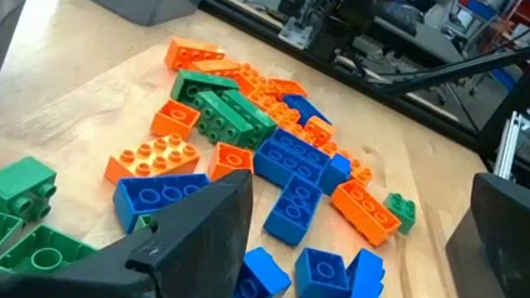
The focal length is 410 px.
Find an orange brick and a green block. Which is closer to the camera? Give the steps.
Orange brick: pixel (165, 155), depth: about 31.8 cm
Green block: pixel (45, 251), depth: about 20.6 cm
Depths: 20.6 < 31.8
Answer: green block
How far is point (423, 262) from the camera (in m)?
0.40
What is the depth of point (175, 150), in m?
0.33
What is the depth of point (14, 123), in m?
0.29
